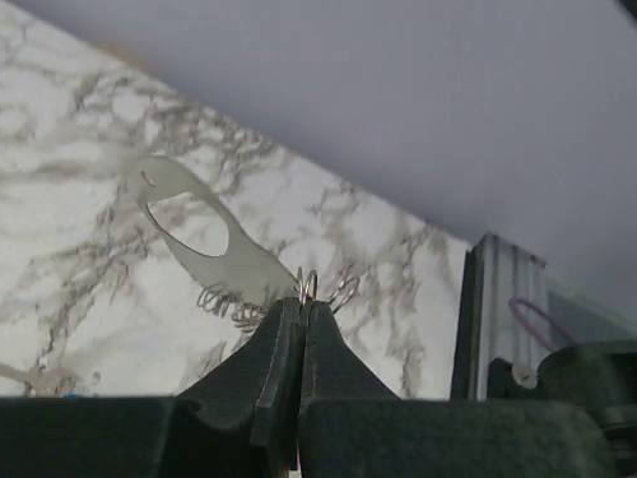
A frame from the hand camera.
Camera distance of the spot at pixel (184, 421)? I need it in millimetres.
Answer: 38 mm
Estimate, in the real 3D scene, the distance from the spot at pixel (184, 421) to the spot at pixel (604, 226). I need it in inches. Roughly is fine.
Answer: 26 in
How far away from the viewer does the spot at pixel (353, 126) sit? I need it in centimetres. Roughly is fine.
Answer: 62 cm
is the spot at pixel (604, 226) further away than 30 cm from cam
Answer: yes
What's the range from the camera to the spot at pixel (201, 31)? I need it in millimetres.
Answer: 603 mm
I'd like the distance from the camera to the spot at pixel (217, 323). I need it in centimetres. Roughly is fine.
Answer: 42 cm
